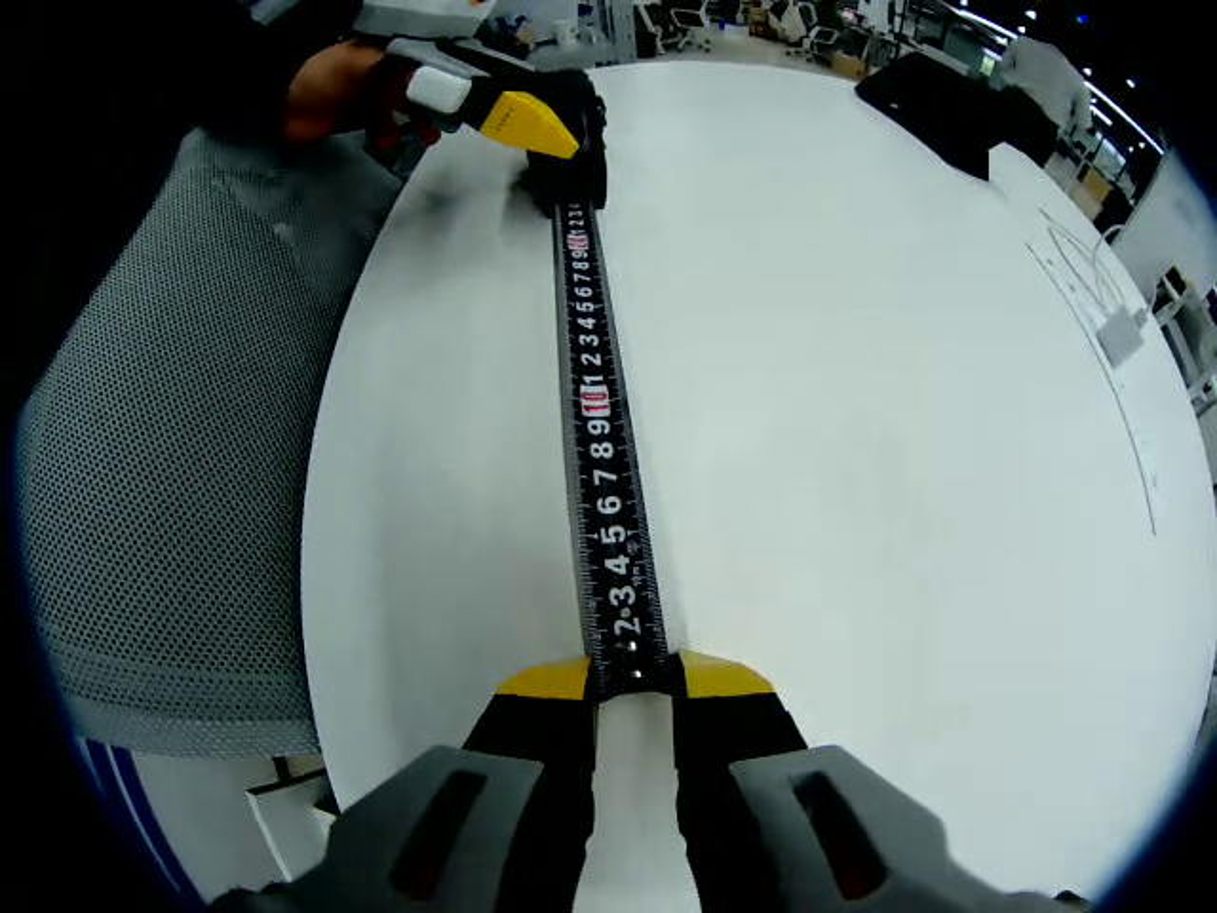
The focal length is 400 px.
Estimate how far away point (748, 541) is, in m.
0.136
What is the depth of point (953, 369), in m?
0.152
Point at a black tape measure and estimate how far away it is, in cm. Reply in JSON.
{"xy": [618, 590], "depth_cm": 12.1}
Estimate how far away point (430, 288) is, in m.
0.195
